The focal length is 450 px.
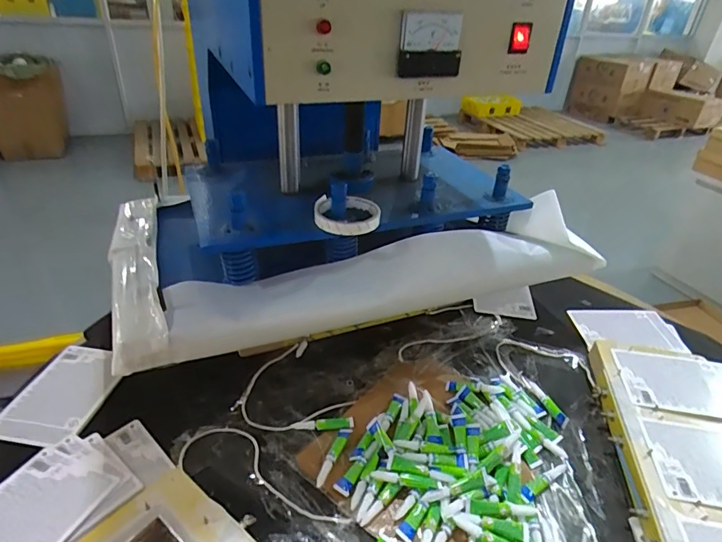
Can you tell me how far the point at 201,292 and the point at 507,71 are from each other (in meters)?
0.442

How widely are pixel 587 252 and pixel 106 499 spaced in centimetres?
73.0

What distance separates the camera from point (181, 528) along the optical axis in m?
0.459

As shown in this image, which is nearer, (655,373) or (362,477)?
(362,477)

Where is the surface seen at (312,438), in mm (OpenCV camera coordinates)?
(-64, 219, 594)

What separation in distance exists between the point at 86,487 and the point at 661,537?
2.091ft

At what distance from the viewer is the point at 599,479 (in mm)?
573

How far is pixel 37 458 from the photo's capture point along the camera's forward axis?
1.783 feet

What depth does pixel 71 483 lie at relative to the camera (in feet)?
1.714

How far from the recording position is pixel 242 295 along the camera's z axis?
0.577 meters

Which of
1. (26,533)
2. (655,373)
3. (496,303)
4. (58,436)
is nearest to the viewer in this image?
(26,533)

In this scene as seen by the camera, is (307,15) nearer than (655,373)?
Yes

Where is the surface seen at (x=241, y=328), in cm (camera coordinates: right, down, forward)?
(-14.5, 6.9, 54.9)

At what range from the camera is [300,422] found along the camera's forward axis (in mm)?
608

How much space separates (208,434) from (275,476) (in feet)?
0.366

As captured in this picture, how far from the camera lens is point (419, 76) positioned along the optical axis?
0.474 metres

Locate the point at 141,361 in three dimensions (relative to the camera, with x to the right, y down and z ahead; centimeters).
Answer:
(-24.9, 10.3, 51.5)

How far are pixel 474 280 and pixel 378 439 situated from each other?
25.3 centimetres

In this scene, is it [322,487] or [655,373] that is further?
[655,373]

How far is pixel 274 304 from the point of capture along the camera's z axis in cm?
57.3

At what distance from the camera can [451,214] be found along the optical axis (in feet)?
2.188

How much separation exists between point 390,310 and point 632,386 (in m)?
0.364

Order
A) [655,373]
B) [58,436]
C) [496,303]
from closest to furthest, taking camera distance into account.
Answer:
[58,436] < [655,373] < [496,303]
